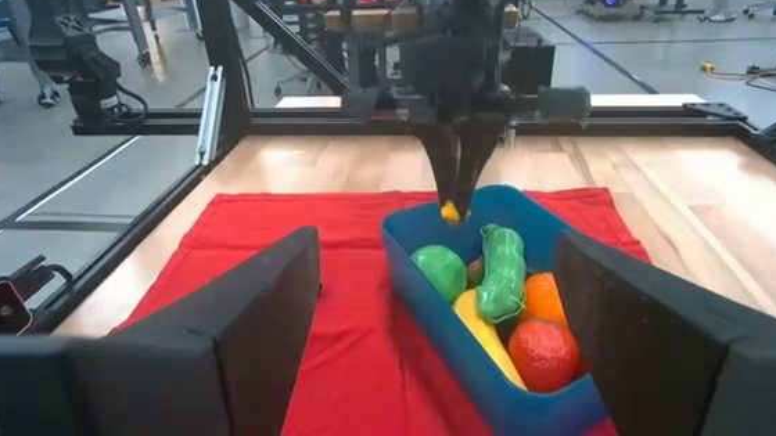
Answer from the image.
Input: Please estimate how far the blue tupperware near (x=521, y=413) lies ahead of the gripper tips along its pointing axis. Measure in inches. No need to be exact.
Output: 3 inches
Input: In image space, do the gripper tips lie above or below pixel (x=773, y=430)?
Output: above
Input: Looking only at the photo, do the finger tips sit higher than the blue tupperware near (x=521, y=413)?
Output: yes
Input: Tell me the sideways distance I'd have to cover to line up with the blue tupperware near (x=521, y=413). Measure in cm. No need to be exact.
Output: 6 centimetres to the right
